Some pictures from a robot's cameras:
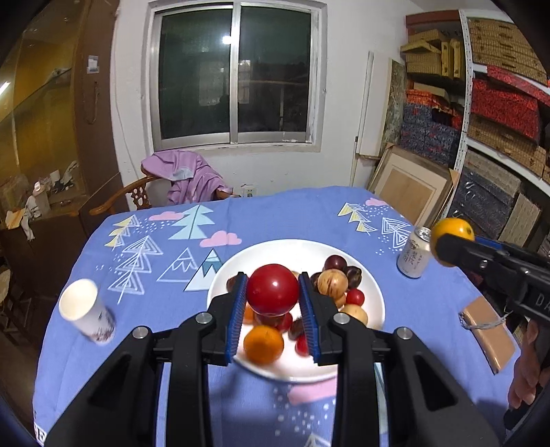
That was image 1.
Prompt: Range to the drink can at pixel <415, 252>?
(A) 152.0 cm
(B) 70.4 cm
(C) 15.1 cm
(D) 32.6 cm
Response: (D)

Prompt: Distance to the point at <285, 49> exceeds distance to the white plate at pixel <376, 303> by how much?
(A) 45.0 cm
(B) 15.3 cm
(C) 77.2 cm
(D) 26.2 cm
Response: (C)

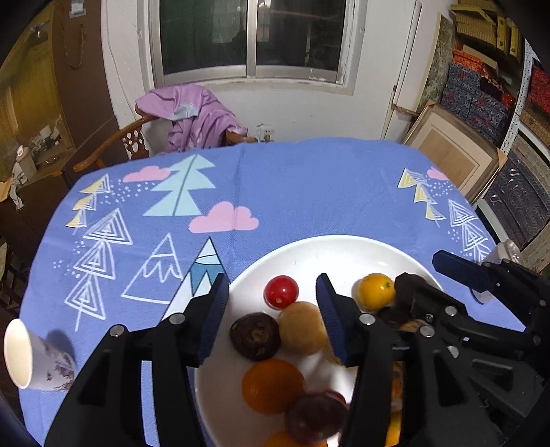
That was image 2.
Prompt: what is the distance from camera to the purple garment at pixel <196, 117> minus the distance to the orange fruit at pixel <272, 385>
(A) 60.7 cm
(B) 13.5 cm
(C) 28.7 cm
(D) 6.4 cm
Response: (A)

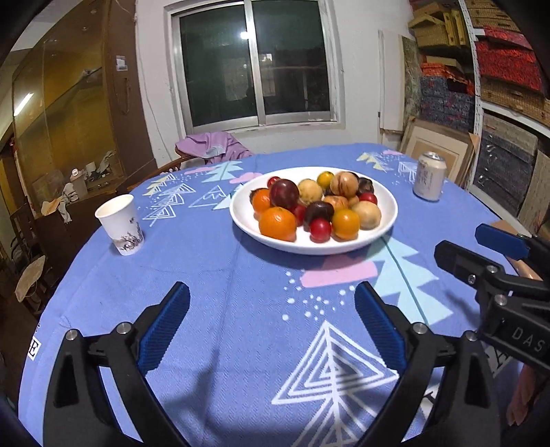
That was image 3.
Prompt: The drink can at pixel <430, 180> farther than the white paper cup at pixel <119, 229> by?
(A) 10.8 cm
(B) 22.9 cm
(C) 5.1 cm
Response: (C)

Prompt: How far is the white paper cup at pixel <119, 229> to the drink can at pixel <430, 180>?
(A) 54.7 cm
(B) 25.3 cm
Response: (A)

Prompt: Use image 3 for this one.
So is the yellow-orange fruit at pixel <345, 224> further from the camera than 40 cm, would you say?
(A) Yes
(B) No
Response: (B)

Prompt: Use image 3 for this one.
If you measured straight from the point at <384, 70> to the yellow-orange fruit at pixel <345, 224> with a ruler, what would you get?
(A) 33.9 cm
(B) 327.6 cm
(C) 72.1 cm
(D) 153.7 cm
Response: (D)

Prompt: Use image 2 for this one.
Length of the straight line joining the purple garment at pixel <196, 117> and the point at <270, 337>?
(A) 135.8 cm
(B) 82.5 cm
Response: (B)

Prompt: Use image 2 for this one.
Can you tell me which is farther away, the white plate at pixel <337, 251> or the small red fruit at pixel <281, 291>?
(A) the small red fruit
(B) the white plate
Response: (B)

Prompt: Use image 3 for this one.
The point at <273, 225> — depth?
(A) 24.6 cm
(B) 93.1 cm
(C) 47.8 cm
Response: (A)

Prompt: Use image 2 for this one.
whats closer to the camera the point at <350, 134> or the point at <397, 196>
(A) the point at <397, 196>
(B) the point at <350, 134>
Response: (A)

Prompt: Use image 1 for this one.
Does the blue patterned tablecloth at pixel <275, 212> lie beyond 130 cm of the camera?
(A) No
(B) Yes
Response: (A)

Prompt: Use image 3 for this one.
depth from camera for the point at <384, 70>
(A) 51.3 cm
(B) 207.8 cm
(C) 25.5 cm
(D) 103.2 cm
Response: (D)

